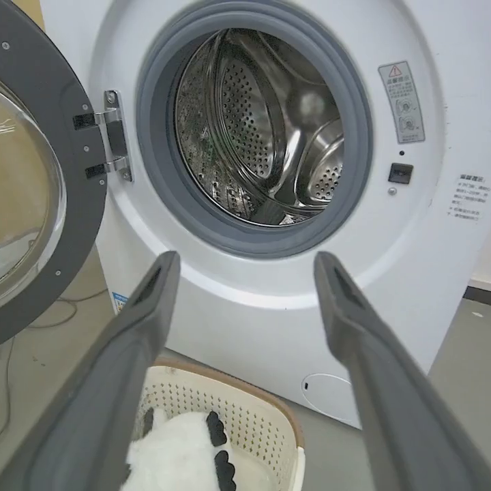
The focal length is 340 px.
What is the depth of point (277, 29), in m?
0.355
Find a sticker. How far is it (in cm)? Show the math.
Position in the image: (395, 72)
Opposite edges: (393, 64), (414, 142)
Size in the image = √((414 - 393)² + (142 - 64)²) = 81 px
Actual size ≈ 8.0 cm
Distance = focal length × actual size / size in the image = 340 × 8.0 / 81 = 33.6 cm
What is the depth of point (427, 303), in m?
0.409
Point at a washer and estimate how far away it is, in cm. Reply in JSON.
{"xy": [246, 134], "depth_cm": 85.0}
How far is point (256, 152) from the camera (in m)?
0.855
